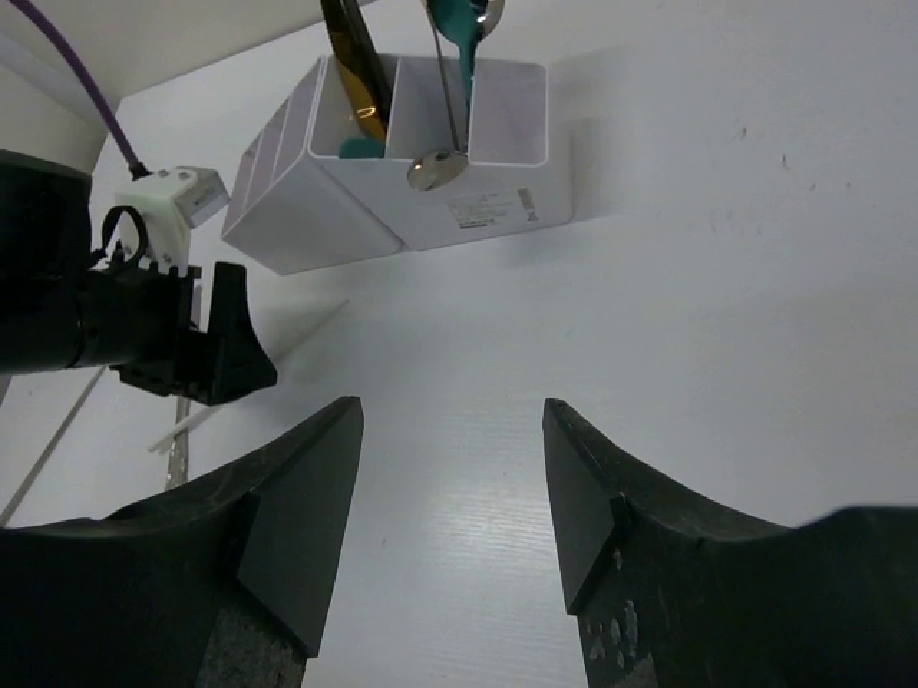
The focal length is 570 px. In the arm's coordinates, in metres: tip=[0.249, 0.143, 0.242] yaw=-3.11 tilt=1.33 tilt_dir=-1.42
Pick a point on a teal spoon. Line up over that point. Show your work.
Teal spoon: pixel (456, 32)
Where the gripper would land: (630, 515)
Offset right in the picture ~ -0.057 m
Offset up in the picture ~ 0.306 m
Picture right, in the arm's axes = (cos(yaw), sin(yaw)) = (cos(-3.11), sin(-3.11)) = (-1.000, -0.032)
Picture up, in the arm's axes = (-sin(yaw), cos(yaw)) = (0.032, -1.000)
Move = offset right * picture right + offset up * picture up = -0.057 * (-1.000, -0.032) + 0.306 * (0.032, -1.000) = (0.067, -0.304) m
Target = tip + move = (0.249, 0.143) + (0.067, -0.304) = (0.316, -0.161) m
Distance to move = sqrt(0.067**2 + (-0.304)**2) = 0.311 m
Lined up before the move (within 0.02 m)? 0.311 >= 0.02, so no
